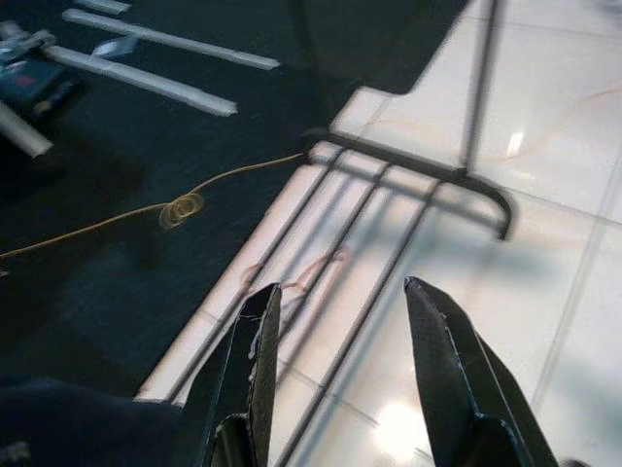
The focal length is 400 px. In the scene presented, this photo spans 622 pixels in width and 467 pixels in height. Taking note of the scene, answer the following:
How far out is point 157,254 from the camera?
883 mm

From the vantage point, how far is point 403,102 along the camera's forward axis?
978 millimetres

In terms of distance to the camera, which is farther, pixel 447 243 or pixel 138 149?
pixel 138 149

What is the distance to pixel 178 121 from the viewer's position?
109.2 centimetres

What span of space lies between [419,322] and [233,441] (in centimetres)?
5.7

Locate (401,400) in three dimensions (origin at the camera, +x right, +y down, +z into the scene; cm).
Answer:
(13.9, 27.0, 63.8)

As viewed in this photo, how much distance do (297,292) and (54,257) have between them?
0.608 meters

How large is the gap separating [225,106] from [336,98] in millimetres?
308

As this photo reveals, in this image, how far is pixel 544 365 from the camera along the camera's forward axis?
62.5 cm

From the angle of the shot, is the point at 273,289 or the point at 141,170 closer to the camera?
the point at 273,289

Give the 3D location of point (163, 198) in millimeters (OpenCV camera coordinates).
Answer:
(-371, -84, 959)

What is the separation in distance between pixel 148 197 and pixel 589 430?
978 mm

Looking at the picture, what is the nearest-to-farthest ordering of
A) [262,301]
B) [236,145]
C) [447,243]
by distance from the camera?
[262,301] → [447,243] → [236,145]

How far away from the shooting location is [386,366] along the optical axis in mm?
668

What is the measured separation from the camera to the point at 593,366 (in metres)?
0.612

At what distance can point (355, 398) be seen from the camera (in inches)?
25.66

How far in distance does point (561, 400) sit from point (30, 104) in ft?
4.787

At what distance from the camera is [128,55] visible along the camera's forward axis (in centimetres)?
130.3

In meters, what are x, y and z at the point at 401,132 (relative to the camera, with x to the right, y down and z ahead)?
(0.202, -0.237, 0.931)

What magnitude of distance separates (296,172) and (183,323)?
416 mm

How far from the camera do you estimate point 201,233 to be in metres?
0.890

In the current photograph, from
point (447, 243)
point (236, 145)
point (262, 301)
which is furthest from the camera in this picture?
point (236, 145)
